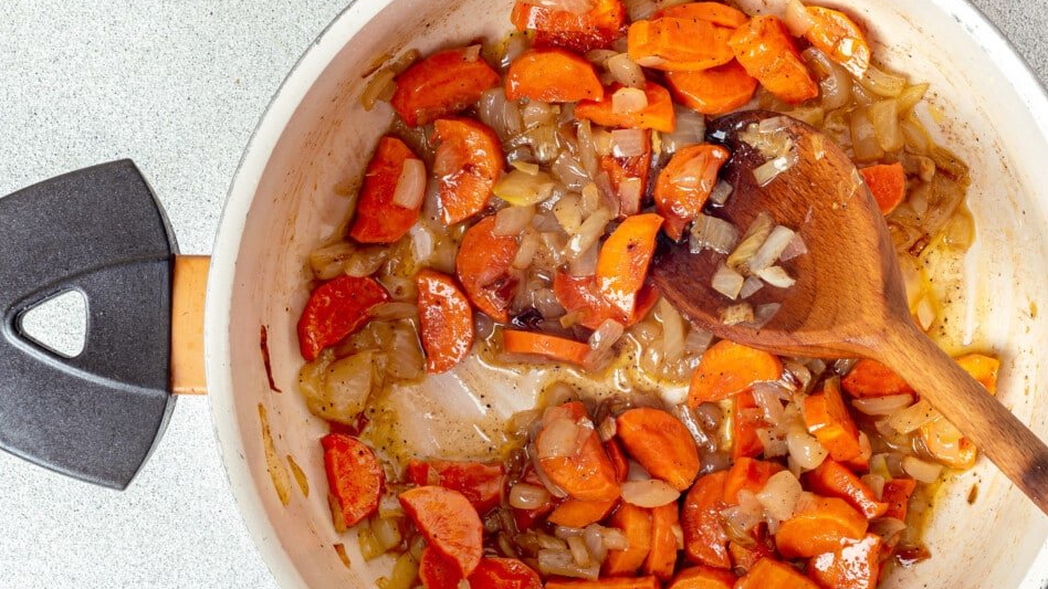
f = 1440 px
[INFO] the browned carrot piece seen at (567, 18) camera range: 41 cm.
